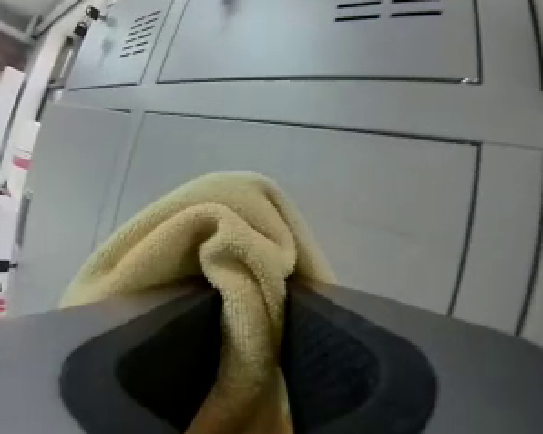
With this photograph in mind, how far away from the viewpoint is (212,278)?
98mm

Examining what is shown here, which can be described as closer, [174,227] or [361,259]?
[174,227]

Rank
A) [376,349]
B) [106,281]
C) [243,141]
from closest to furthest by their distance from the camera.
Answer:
1. [376,349]
2. [106,281]
3. [243,141]

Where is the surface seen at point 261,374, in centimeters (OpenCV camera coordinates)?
(-0.3, 6.3, 10.8)

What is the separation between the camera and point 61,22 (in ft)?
7.491

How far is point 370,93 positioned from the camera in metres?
0.134

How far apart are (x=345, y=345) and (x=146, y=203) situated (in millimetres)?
197

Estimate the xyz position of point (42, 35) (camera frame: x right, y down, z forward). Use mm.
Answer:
(-3369, -2418, 2642)

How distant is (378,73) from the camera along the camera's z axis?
0.434 ft

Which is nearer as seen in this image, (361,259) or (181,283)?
(181,283)

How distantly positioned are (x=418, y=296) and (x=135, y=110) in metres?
0.280

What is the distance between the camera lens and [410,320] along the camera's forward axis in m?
0.078

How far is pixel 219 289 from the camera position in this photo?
97 millimetres

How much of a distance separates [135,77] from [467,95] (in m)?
0.305

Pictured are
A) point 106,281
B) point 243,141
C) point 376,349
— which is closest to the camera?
point 376,349

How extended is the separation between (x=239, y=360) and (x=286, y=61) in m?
0.168

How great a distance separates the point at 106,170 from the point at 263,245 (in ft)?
0.794

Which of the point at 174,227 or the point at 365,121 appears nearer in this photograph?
the point at 174,227

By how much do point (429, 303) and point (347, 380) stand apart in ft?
0.208

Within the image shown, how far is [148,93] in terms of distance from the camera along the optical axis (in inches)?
9.38

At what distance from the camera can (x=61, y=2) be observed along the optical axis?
81.03 inches

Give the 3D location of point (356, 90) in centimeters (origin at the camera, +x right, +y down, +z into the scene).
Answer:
(4.8, -6.8, 13.9)

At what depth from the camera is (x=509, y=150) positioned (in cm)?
10.2
